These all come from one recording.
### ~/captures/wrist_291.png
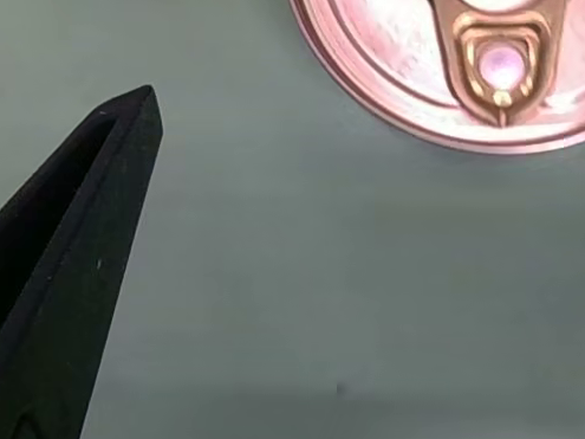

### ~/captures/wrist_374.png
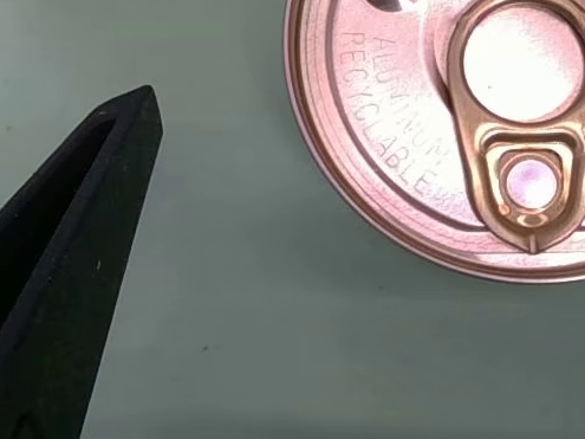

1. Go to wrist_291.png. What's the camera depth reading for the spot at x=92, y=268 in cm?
10.3
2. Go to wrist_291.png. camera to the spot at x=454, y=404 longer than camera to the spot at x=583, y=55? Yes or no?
Yes
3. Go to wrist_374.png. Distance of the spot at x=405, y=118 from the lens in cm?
10.5
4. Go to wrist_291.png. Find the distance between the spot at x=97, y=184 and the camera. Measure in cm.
10.6
